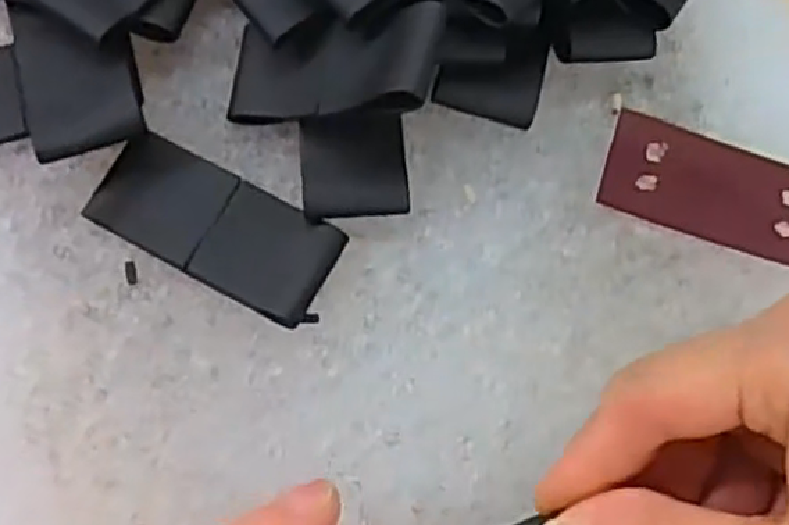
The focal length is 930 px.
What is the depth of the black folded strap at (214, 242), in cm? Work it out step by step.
Edge pixels: (108, 172), (323, 282)
Physical span ≈ 6.0 cm
Span in pixels = sqrt((323 - 108)^2 + (282 - 172)^2) = 242 px
Depth = focal length * physical span / span in pixels = 930 * 6.0 / 242 = 23.1 cm
